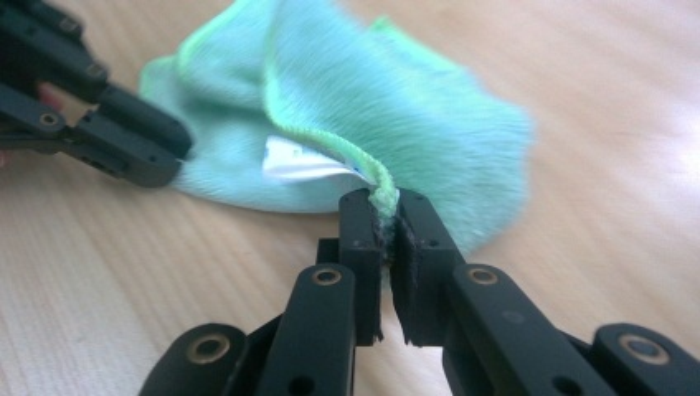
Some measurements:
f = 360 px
The label at (301, 165) is at a depth of 13.7 centimetres.
The straight-line distance between the label at (301, 165) and the spot at pixel (106, 296) is 9.4 centimetres.
The z-distance from the camera to the spot at pixel (106, 296) is 14.2 centimetres.
The segment joining the spot at pixel (507, 230) and the spot at pixel (444, 197) has a length of 3.8 centimetres.
